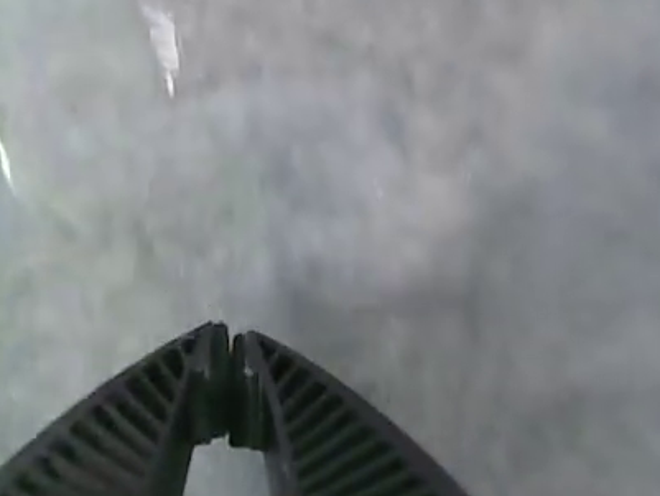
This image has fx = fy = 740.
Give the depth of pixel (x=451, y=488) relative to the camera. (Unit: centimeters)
9.3
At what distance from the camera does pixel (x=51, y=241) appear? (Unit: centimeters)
15.1
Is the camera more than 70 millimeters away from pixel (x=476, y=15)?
yes
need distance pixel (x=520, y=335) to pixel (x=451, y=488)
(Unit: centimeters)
6.4
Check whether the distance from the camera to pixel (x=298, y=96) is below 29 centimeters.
yes
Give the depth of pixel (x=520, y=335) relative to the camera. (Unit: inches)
5.9
